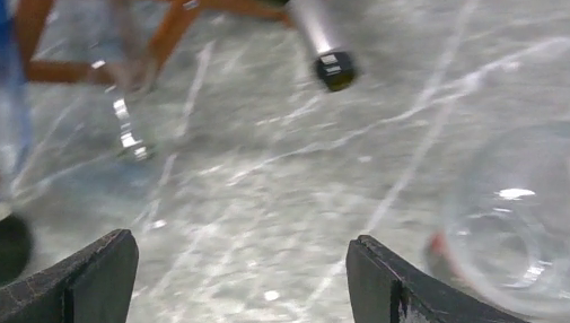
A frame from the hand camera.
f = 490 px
Operator: Which of point <229, 227> and point <500, 228> is at the front, depth-wise?
Robot: point <500, 228>
Operator: Tell me how much more distant point <171, 34> is than point <535, 247>. In inches, please.
Robot: 6.8
Operator: What is the Euclidean distance between point <535, 247> and point <229, 227>? In inches, please.
Robot: 9.3
Operator: How far away from the viewer does point <171, 15> sit? In inches, please.
Robot: 14.8
Operator: Camera-wise, point <432, 300> or point <326, 128>, which is closer?
Robot: point <432, 300>
